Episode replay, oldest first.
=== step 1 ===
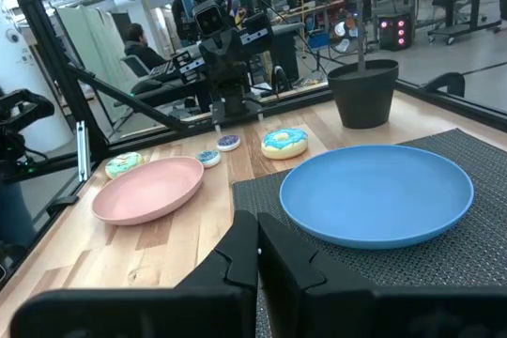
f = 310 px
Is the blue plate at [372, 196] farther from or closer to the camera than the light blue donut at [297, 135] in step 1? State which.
closer
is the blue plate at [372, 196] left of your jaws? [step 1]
no
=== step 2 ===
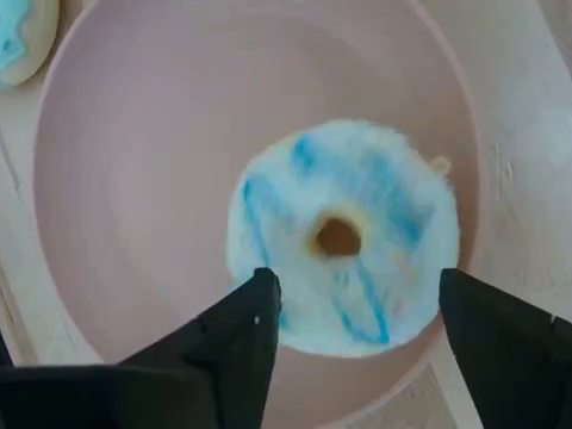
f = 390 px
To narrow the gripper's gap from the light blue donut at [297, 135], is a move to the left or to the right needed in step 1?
right
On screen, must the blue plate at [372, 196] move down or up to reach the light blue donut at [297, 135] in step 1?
up
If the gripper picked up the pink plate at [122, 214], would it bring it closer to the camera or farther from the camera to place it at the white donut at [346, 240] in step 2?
closer
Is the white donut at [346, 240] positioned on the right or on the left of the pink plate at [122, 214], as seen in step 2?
right
